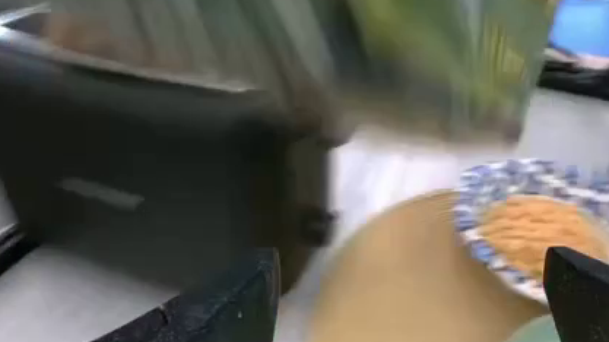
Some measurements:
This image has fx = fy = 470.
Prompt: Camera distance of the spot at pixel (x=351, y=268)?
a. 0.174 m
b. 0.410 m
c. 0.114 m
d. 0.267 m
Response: b. 0.410 m

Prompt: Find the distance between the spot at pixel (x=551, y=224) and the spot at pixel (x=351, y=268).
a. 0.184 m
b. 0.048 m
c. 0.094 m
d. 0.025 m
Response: a. 0.184 m

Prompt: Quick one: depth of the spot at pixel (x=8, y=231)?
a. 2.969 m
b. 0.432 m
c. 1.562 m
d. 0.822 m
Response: b. 0.432 m

